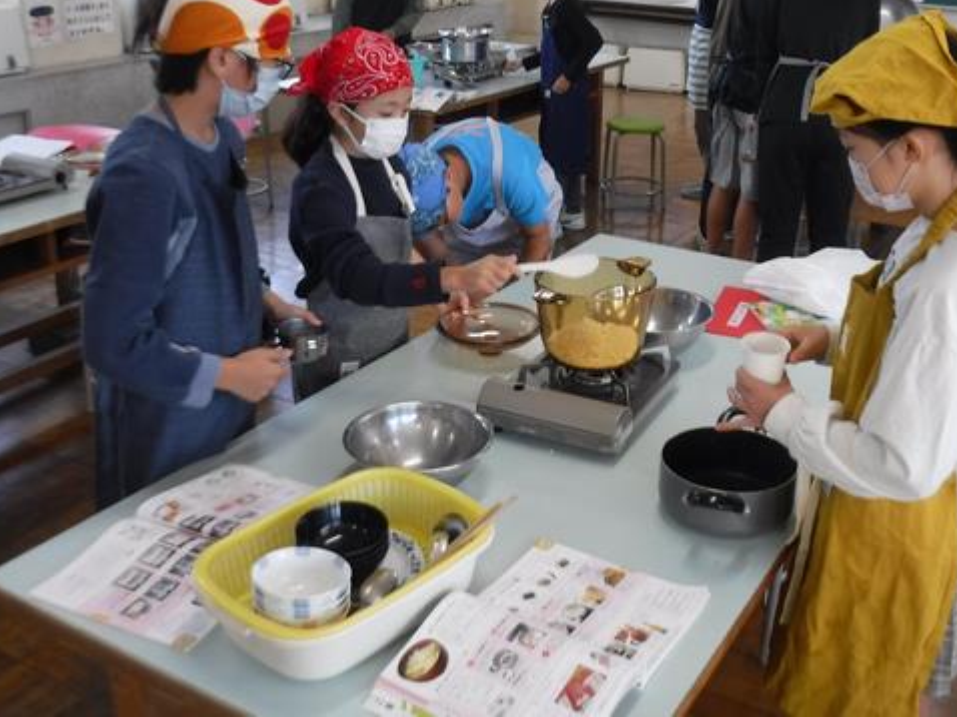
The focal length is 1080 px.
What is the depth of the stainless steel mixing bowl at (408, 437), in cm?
176.6
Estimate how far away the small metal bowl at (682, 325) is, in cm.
226.2
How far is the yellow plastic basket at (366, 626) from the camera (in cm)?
131.2
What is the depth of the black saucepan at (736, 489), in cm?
164.1
